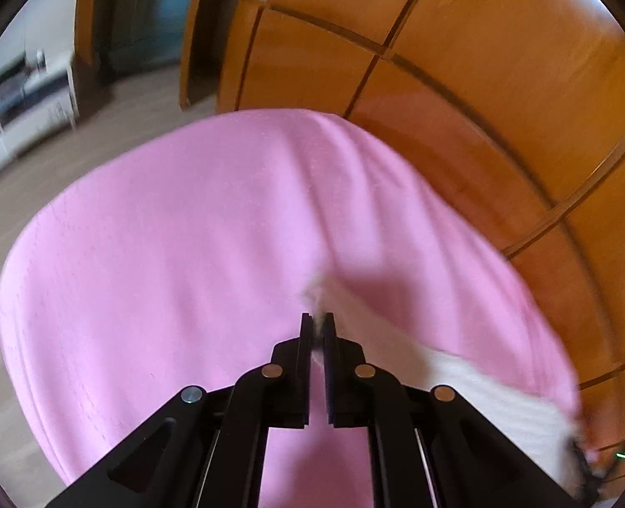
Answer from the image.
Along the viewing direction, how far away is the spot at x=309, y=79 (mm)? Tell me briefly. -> That's 458 mm.
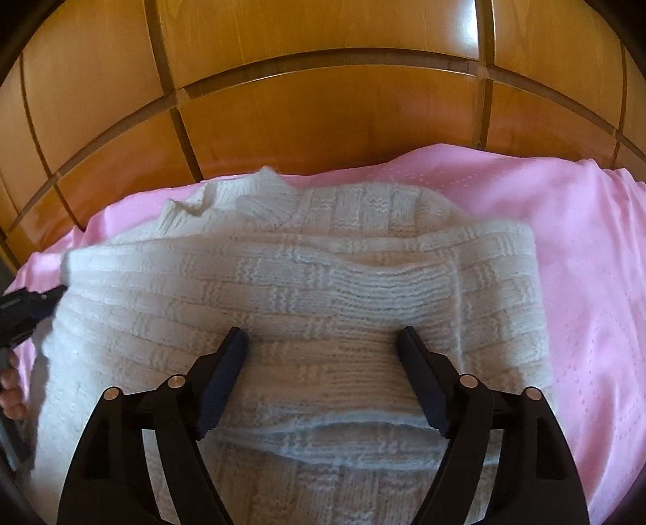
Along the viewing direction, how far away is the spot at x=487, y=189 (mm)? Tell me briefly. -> That's 195 mm.
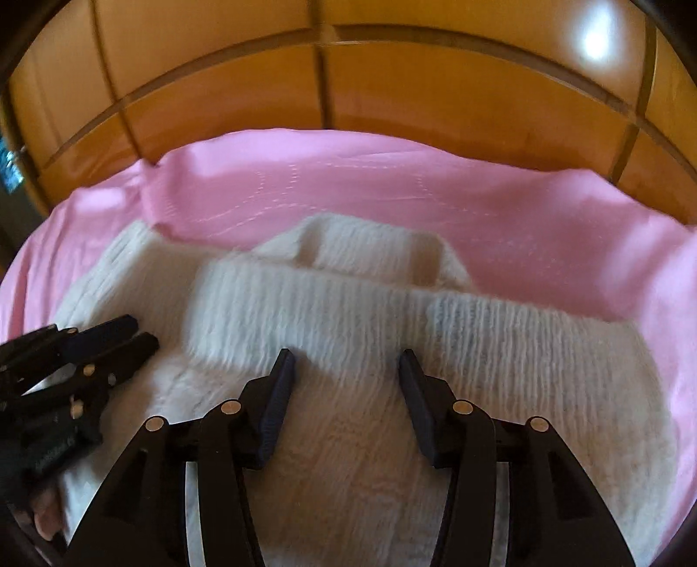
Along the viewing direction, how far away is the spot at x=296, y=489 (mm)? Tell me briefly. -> That's 73 mm.
